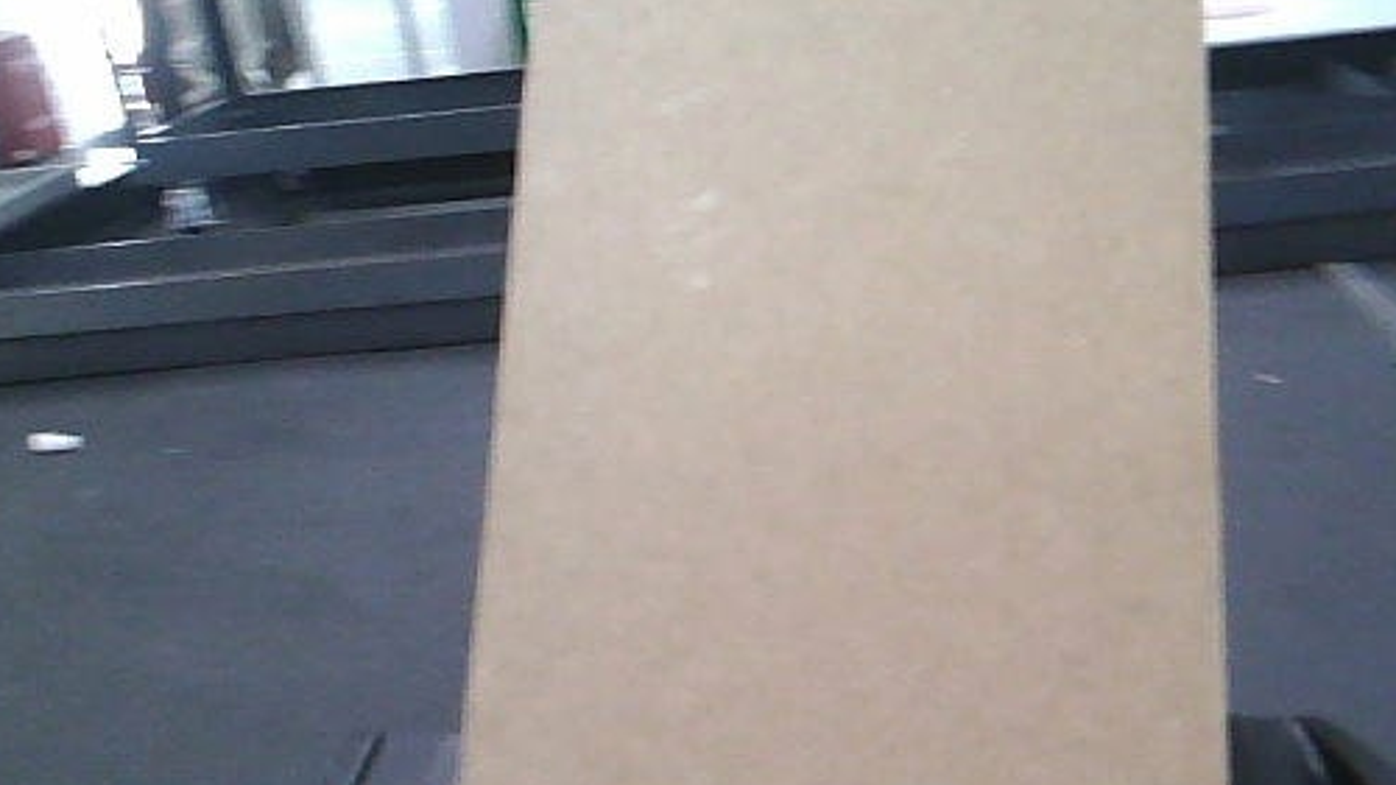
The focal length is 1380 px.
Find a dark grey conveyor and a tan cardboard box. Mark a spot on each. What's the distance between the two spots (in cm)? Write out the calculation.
Dark grey conveyor: at (205, 571), depth ≈ 82.9 cm
Tan cardboard box: at (847, 375), depth ≈ 9.1 cm
Offset across the image ≈ 37.6 cm
Depth offset = 82.9 - 9.1 = 73.8 cm
Total distance = √(offset across the image² + depth offset²) = √(37.6² + 73.8²) = 82.8 cm
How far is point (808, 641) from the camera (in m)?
0.088
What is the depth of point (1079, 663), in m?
0.087
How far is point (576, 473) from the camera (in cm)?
9.1
